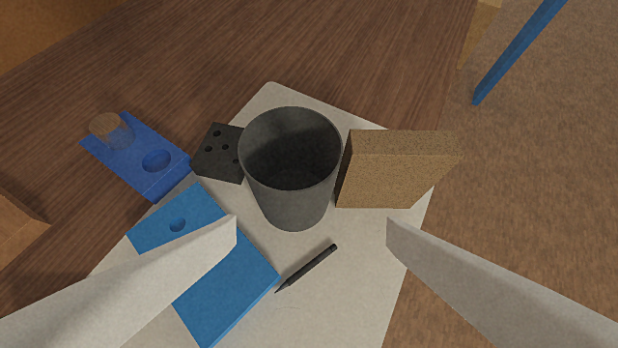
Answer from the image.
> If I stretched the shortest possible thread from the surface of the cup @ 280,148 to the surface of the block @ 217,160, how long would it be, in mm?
31
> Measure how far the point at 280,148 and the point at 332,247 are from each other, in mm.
139
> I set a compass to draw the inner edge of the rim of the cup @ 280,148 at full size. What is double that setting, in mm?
94
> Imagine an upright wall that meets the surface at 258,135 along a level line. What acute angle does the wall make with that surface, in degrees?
0
